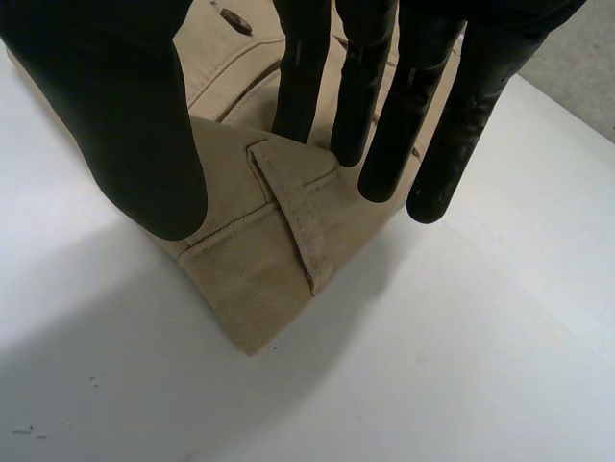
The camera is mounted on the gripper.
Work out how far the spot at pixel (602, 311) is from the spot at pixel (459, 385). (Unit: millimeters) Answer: 144 mm
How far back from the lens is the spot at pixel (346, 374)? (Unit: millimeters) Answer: 133 mm
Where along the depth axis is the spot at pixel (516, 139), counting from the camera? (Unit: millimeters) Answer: 375 mm
